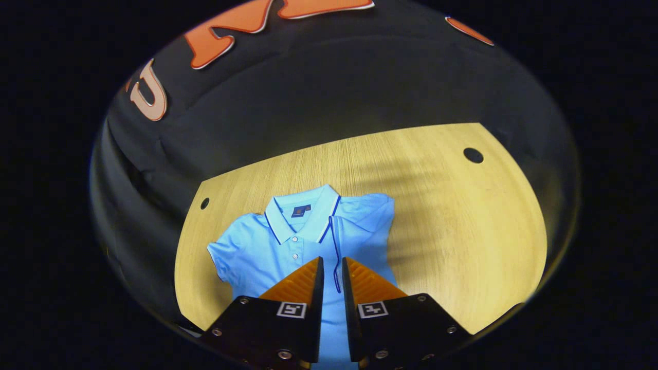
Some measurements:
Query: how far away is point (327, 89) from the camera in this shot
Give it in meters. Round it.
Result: It's about 0.28 m away.
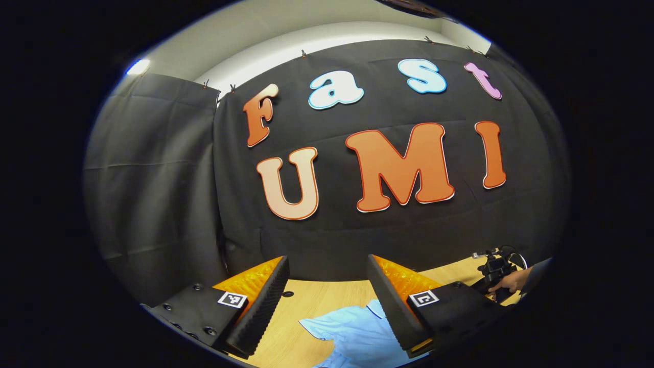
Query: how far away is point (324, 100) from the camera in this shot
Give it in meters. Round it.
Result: It's about 0.62 m away.
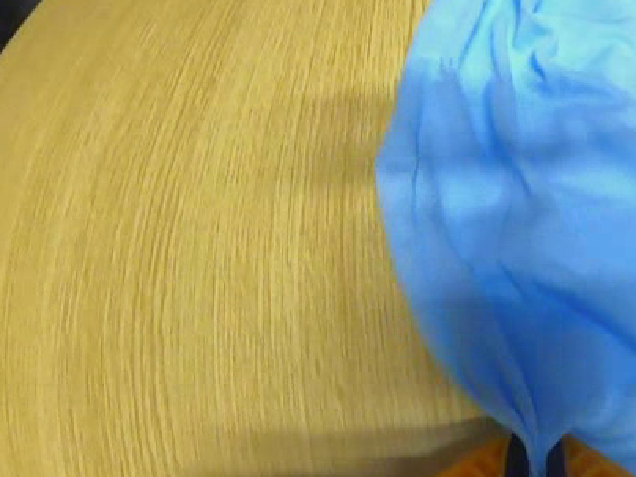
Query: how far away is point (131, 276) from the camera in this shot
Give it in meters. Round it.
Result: It's about 0.22 m away.
